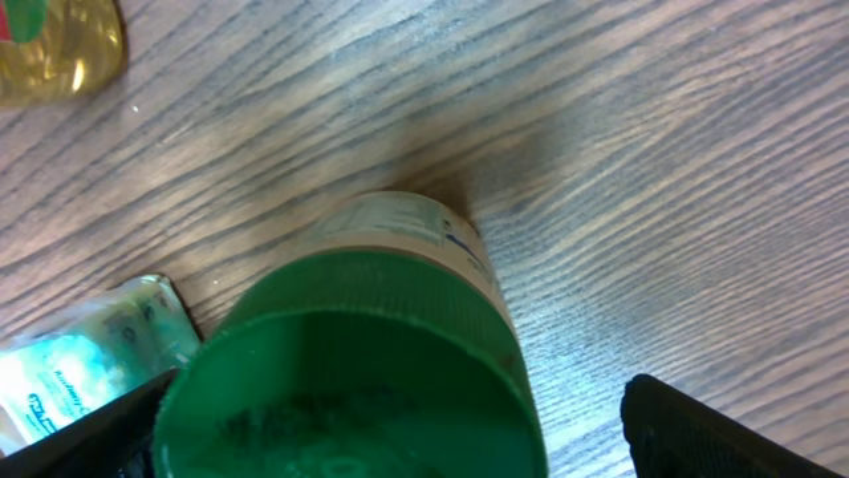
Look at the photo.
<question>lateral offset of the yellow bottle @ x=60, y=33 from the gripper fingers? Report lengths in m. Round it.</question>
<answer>0.09 to the left</answer>
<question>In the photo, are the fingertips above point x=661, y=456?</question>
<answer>yes</answer>
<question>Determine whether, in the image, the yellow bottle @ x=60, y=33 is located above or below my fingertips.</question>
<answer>above</answer>
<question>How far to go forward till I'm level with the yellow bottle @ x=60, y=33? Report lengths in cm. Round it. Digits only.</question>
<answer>5</answer>
